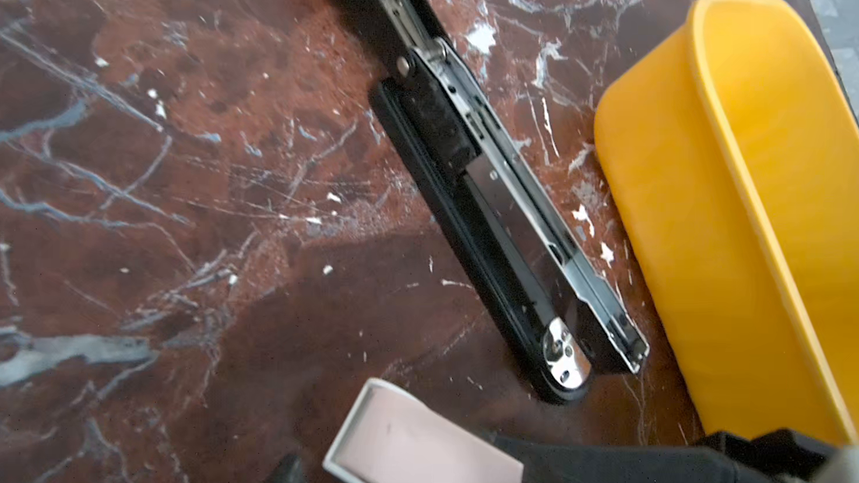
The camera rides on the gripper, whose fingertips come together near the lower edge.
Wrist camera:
Input: Is the gripper currently to the right of the yellow bin at pixel column 763, row 267, so that it must move left?
A) Yes
B) No
Output: B
Input: Sideways and up-down adjustment to point the claw at the long black stapler at pixel column 490, row 194?
A) 3.2 cm to the right; 3.8 cm down
B) 3.2 cm to the right; 3.8 cm up
C) 3.2 cm to the left; 3.8 cm up
D) 3.2 cm to the left; 3.8 cm down
Output: B
Input: Tell me how much farther the gripper must advance to line up with the long black stapler at pixel column 490, row 194.
A) 37.0 cm
B) 8.3 cm
C) 13.6 cm
D) 22.5 cm
Output: B
Input: Determine, in the wrist camera frame, whether the TCP must shift up or down to point straight at the yellow bin at pixel column 763, row 267.
A) down
B) up
Output: B
Input: How far forward is the yellow bin at pixel column 763, row 267, measured from the fingertips along where the gripper points?
A) 3.4 cm
B) 35.6 cm
C) 7.5 cm
D) 16.3 cm
Output: C
